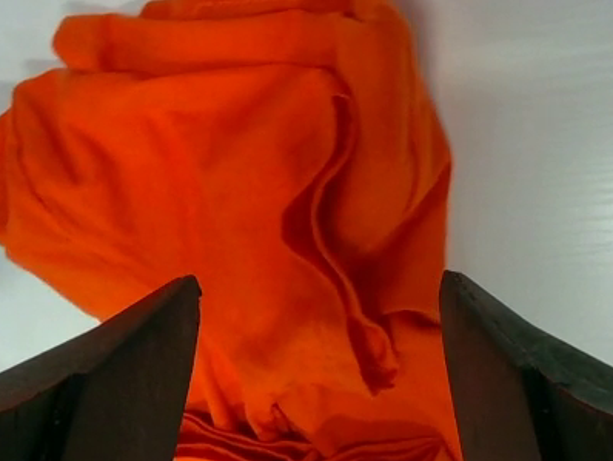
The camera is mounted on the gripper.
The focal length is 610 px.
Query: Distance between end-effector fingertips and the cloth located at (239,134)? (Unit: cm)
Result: 10.7
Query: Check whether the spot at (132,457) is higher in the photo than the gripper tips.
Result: no
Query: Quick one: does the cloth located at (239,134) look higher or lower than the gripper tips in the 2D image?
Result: higher
